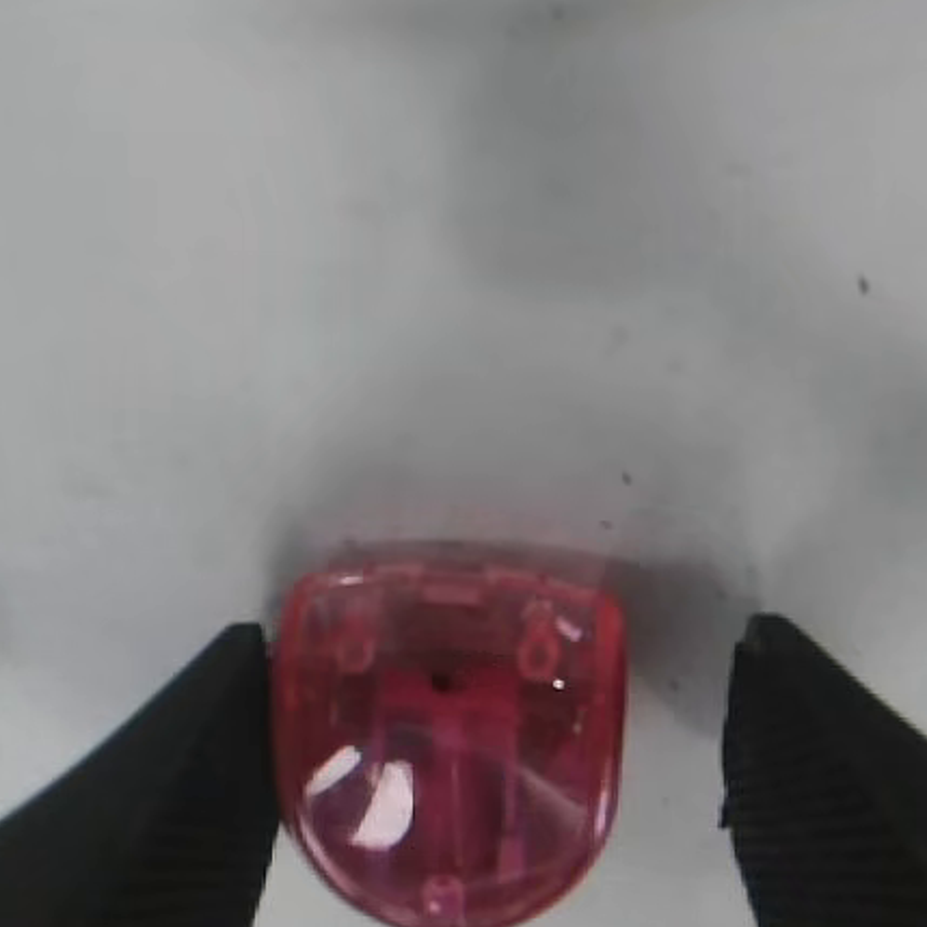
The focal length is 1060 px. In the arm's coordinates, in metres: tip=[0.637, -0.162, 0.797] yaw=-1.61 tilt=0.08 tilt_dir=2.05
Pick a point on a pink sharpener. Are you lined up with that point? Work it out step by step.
Pink sharpener: pixel (450, 733)
Where the gripper would land: (496, 652)
Error right in the image ≈ -0.005 m
Error up in the image ≈ 0.000 m
Image right, in the arm's axes = (cos(yaw), sin(yaw)) = (cos(-1.61), sin(-1.61)) = (-0.039, -0.999)
Image up, in the arm's axes = (-sin(yaw), cos(yaw)) = (0.999, -0.039)
Move = error right * image right + error up * image up = -0.005 * (-0.039, -0.999) + 0.000 * (0.999, -0.039) = (0.000, 0.005) m
Target = tip + move = (0.637, -0.162) + (0.000, 0.005) = (0.637, -0.157) m
Length of the move = sqrt(0.000^2 + 0.005^2) = 0.005 m
Lined up (within 0.02 m)? 0.005 < 0.02, so yes
